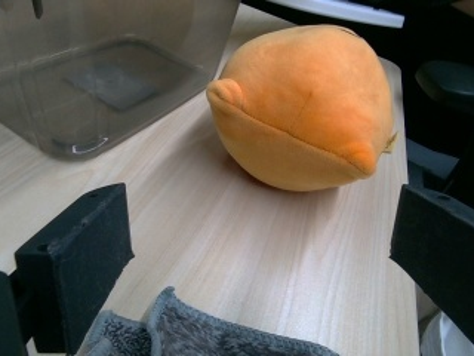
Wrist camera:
[request] The orange plush — how wide is it in reality (mm)? Format: JSON
[reply] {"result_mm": 119}
[request] Which is the more distant of the grey cloth and the orange plush? Format: JSON
[reply] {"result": "orange plush"}
